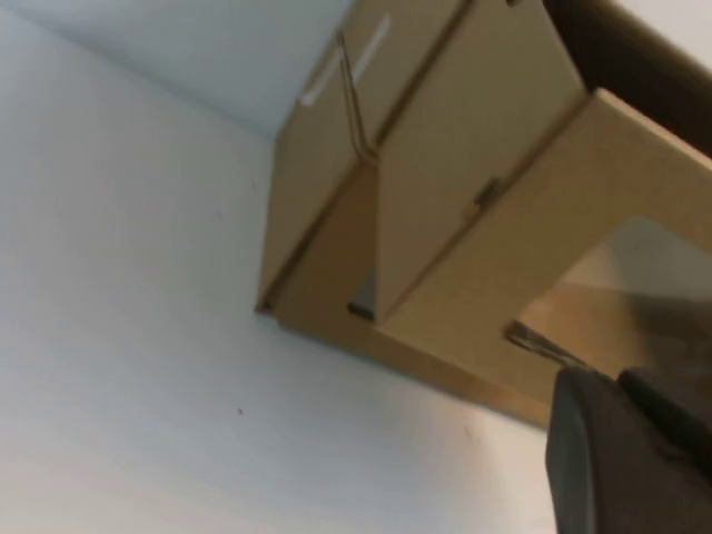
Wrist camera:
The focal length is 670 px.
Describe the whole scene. A smooth, pale surface fills the left and bottom of the view. Brown cardboard-like panels stand on it toward the upper right, with openings and small slots between them. Part of a dark gripper shows in the lower right corner.
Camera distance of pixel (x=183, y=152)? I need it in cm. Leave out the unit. 54.6
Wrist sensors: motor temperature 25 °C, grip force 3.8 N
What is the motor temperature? The motor temperature is 25 °C.
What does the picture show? A tilted, slightly blurry view of brown cardboard-like pieces with slots and folds on a pale surface, with a dark gripper part at the lower right.
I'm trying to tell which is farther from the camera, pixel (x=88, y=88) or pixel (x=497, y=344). pixel (x=88, y=88)
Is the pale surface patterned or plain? It is mostly plain, with a few small dark specks.
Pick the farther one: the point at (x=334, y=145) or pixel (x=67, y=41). pixel (x=67, y=41)
